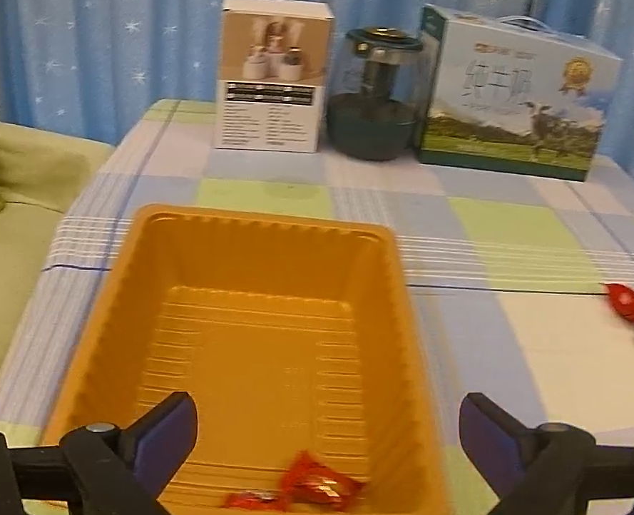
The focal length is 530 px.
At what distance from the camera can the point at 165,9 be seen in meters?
0.967

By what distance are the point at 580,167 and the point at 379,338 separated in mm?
529

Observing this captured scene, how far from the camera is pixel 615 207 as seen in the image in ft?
2.237

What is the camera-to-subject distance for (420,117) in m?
0.693

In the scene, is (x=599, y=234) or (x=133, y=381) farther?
(x=599, y=234)

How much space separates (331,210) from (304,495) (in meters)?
0.348

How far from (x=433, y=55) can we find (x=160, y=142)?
0.374 m

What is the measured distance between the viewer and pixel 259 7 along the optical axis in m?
0.601

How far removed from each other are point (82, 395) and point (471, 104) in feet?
1.921

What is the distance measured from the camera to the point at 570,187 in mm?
717

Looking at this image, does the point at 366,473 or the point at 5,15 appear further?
the point at 5,15

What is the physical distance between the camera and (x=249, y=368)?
38.7 centimetres

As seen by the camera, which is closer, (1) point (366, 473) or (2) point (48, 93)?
(1) point (366, 473)

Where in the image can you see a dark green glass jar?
[377, 99]

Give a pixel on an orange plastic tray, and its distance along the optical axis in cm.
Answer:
[264,262], 44.1 cm

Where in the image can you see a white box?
(270,73)

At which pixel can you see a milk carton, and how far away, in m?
[521, 93], 0.658 m

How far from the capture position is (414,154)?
0.727 m

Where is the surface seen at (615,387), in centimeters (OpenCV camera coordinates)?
(26.1, 11.3, 40.5)

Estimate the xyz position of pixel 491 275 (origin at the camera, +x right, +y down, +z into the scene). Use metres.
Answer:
(0.175, 0.018, 0.517)

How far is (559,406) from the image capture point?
1.264ft
